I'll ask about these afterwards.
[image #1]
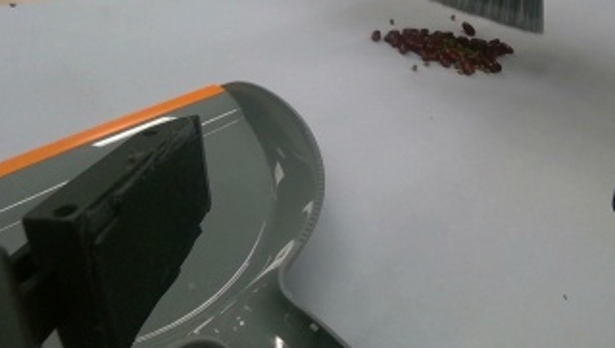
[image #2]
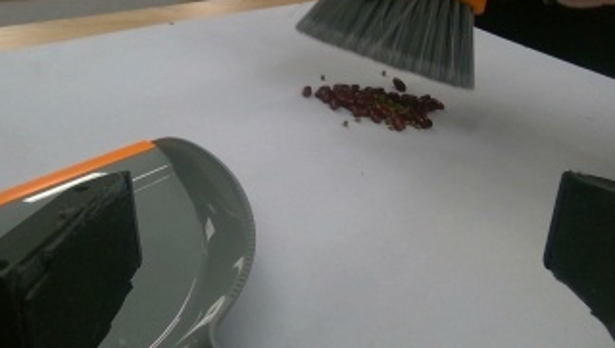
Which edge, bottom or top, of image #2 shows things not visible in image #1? Top
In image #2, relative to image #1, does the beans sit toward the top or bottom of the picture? Bottom
